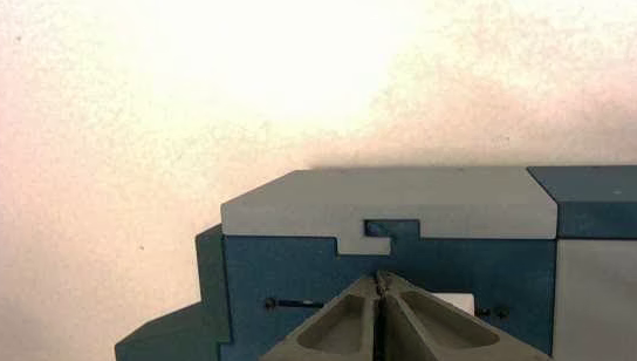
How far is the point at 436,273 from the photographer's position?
143mm

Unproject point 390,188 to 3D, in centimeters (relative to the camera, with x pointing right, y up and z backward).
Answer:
(2.5, -0.3, -17.3)

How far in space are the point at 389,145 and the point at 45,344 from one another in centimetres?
24.1

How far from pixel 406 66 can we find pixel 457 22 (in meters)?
0.028

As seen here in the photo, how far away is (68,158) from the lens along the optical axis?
279mm

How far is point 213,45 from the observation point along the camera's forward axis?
24.5 centimetres

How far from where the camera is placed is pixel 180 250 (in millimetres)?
269

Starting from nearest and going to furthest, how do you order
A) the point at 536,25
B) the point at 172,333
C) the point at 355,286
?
the point at 355,286
the point at 172,333
the point at 536,25

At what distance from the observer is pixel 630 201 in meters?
0.129

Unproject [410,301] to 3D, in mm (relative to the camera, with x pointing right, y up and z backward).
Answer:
(21, -28, -113)

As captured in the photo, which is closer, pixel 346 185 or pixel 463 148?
pixel 346 185

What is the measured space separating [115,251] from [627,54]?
0.268 meters

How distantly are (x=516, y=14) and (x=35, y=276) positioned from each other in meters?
0.293

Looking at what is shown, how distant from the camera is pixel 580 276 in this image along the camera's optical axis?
0.133 meters

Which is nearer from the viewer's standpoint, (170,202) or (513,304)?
(513,304)

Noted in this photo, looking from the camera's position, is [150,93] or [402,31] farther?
[150,93]

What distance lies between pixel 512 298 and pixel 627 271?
3.1 cm

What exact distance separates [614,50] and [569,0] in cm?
2.8

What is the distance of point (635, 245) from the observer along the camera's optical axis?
12.8 centimetres

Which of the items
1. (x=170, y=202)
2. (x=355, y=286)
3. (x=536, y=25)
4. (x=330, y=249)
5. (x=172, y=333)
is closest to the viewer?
(x=355, y=286)

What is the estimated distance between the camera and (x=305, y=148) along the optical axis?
241 mm

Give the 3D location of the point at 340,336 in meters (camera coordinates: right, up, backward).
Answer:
(0.004, -0.030, -0.095)

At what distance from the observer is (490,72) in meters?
0.212
